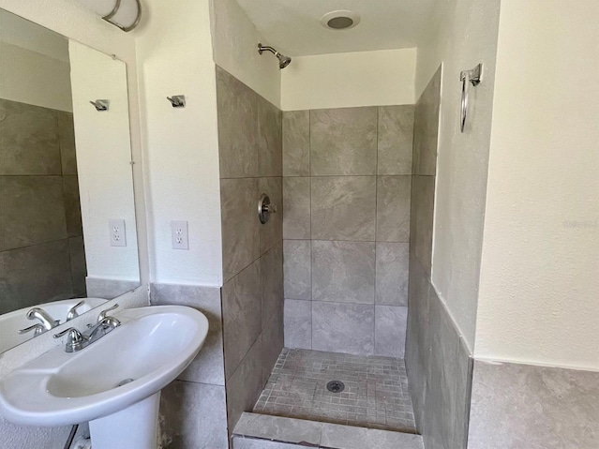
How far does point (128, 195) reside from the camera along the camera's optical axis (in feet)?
4.45

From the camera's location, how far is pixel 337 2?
1463 millimetres

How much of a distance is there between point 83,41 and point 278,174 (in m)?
1.24

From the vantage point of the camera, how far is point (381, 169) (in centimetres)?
211

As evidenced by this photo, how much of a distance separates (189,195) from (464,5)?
3.96 feet

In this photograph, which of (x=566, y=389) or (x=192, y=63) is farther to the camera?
(x=192, y=63)

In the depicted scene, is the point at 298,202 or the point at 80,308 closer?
the point at 80,308

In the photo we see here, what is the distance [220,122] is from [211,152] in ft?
0.44

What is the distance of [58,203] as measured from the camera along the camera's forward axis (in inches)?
43.8

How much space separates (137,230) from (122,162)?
291 millimetres

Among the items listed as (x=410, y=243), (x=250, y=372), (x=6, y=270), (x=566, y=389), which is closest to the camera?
(x=566, y=389)

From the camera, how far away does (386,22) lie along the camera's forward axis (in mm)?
1663

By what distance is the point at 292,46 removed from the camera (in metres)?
1.96

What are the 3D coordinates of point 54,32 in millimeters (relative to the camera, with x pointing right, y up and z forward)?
(-805, 632, 1042)

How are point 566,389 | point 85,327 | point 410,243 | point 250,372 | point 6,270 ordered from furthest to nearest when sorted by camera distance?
point 410,243, point 250,372, point 85,327, point 6,270, point 566,389

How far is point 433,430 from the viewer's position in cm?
123

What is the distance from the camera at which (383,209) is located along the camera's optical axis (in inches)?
84.4

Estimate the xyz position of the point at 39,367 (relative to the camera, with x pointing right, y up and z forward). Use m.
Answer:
(-0.77, -0.42, 0.94)

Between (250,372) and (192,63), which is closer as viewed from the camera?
(192,63)

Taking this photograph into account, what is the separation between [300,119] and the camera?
2179mm

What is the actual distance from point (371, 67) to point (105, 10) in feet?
4.94

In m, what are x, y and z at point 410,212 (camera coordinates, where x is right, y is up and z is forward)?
(0.73, 0.08, 2.09)

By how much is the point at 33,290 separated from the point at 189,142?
2.47 feet
